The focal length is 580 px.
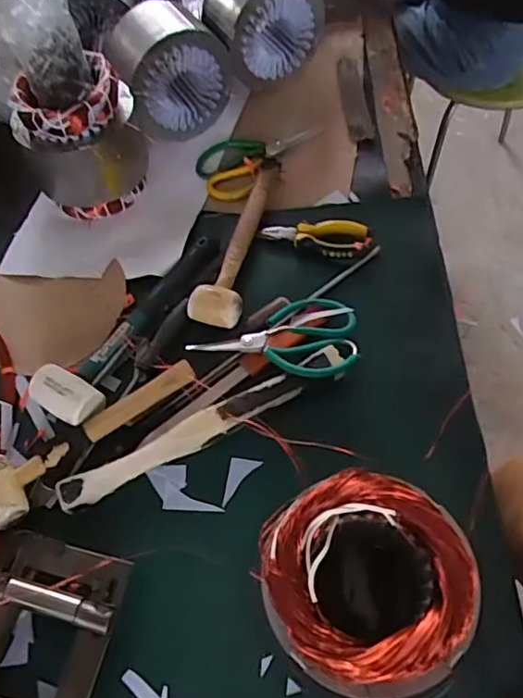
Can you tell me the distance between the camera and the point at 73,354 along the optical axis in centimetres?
69.3

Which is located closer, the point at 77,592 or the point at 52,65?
the point at 77,592

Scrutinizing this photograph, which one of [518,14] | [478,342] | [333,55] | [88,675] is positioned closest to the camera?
[88,675]

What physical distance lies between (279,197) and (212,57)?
21.3 cm

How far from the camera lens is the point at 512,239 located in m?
1.977

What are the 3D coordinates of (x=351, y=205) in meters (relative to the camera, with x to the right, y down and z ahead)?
(0.118, -0.189, 0.769)

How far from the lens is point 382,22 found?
96.8cm

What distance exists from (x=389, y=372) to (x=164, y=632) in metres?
0.355

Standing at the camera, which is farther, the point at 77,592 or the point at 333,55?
the point at 333,55

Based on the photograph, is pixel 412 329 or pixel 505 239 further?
pixel 505 239

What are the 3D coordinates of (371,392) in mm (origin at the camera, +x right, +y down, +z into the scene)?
(119, 47, 625)

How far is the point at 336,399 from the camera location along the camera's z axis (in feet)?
2.017

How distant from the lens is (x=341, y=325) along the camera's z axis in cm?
64.7

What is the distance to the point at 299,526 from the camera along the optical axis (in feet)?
1.339

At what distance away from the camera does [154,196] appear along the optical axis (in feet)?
2.665

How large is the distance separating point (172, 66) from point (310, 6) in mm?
237

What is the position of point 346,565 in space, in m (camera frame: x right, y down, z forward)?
(0.080, 0.203, 0.537)

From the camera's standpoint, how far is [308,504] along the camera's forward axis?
1.359 feet

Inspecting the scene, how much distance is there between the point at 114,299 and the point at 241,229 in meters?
0.181

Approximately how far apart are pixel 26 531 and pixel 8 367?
0.711 feet

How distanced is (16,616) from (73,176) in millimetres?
496

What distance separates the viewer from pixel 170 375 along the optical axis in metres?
0.625

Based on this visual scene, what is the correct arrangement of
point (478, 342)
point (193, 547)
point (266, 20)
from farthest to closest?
point (478, 342) > point (266, 20) > point (193, 547)
